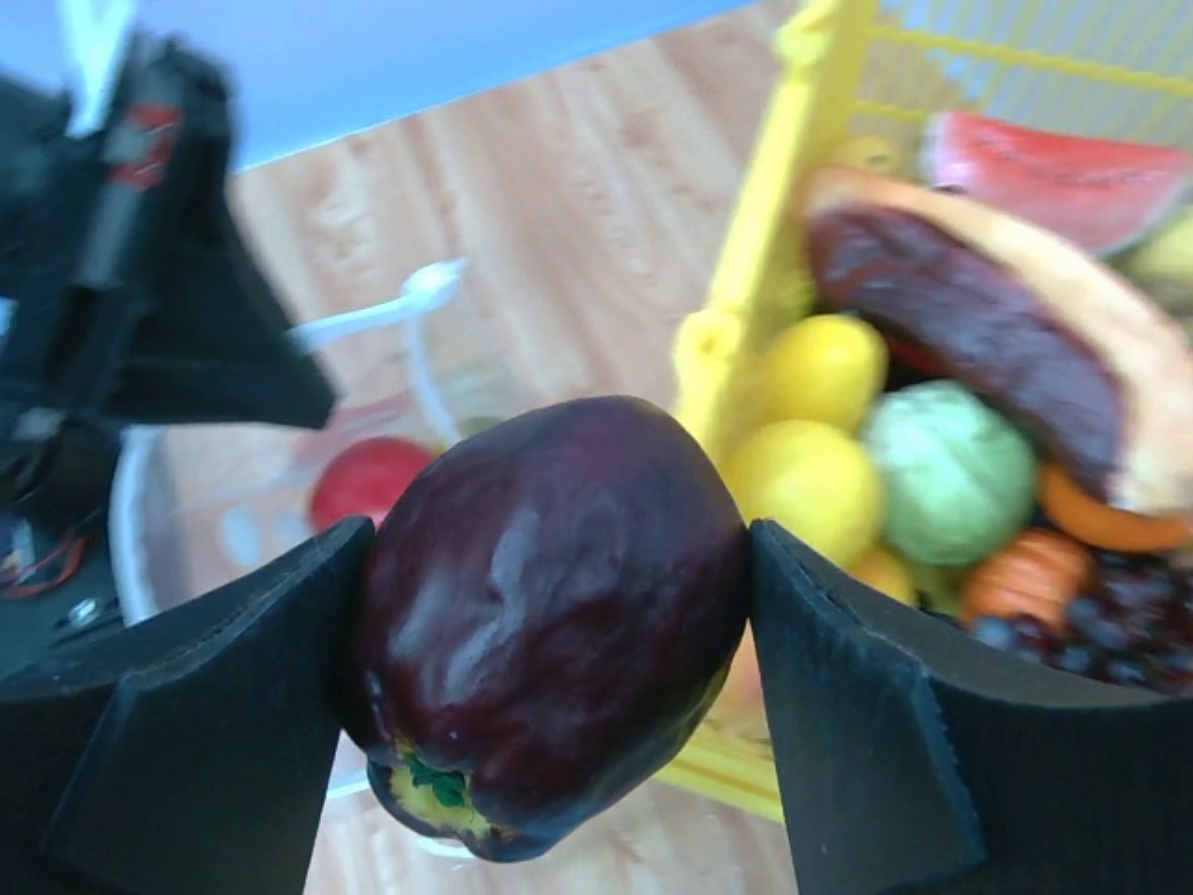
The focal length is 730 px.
Question: The smooth dark purple fruit at (541, 653): how wide? Use a full sentence.
Answer: The real-world width of the smooth dark purple fruit at (541, 653) is close to 7.8 cm.

Question: If I'm looking through this camera, how far away is the smooth dark purple fruit at (541, 653)? Use a full sentence.
Answer: The distance from the camera to the smooth dark purple fruit at (541, 653) is 11.0 cm.

